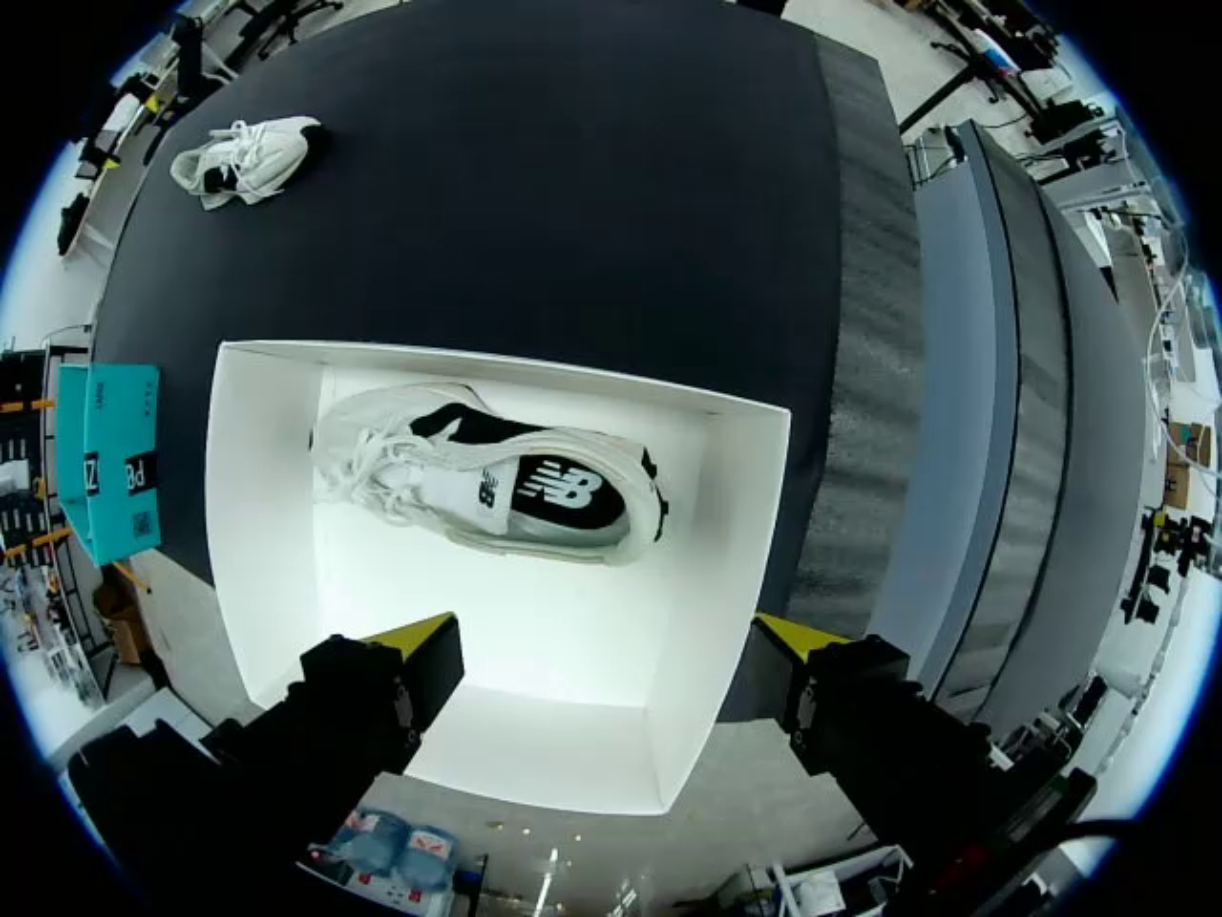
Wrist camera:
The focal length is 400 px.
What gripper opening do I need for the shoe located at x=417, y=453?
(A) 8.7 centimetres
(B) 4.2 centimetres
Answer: A
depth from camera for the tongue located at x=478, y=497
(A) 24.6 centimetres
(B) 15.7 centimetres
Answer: A
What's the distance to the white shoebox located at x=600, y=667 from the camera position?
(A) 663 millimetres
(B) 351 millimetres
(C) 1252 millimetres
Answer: B
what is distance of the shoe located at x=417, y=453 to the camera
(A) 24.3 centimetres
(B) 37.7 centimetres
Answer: A
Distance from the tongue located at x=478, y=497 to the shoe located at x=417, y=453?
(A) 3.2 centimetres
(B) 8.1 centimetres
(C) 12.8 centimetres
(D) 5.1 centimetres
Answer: D
